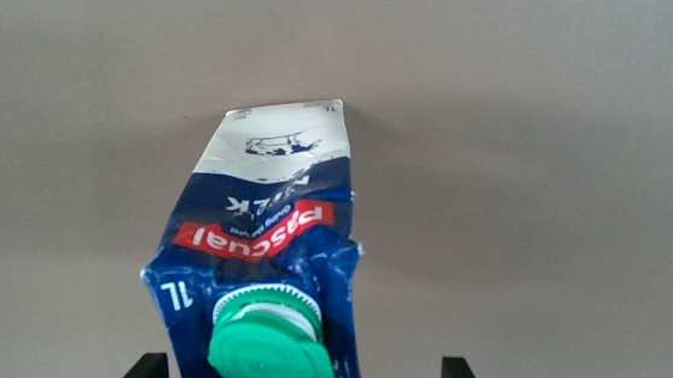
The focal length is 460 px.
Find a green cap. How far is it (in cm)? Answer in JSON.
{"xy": [267, 349], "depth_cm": 12.0}
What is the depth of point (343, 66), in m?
0.283
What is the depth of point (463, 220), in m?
0.331
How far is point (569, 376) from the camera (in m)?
0.399
